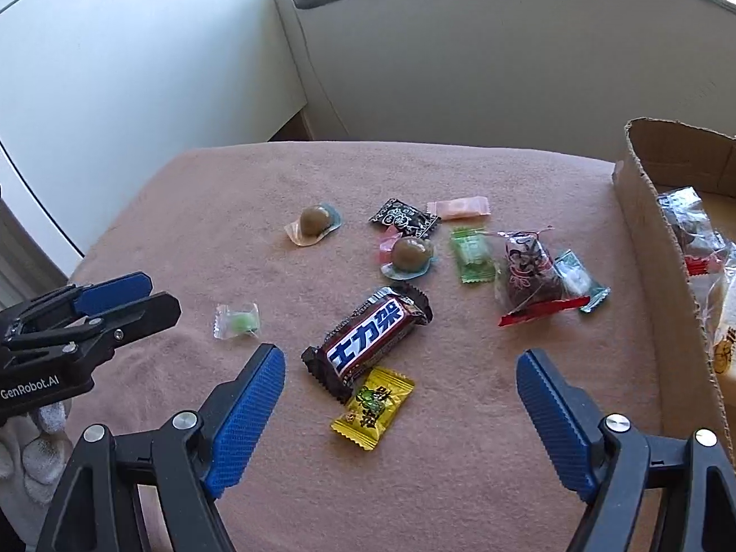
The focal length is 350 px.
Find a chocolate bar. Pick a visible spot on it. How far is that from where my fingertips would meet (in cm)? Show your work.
Where the fingertips would meet: pixel (401, 354), depth ≈ 12.9 cm
Chocolate bar: pixel (391, 312), depth ≈ 19.8 cm
Forward = object depth - fingertip depth = 19.8 - 12.9 = 6.9 cm
Right of the fingertips ≈ -0.5 cm
Down from the fingertips ≈ -0.5 cm
Distance = √(forward² + right² + down²) = √(6.9² + (-0.5)² + (-0.5)²) = 6.9 cm
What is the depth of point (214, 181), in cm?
37.0
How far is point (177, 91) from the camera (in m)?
0.450
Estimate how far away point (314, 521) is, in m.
0.138
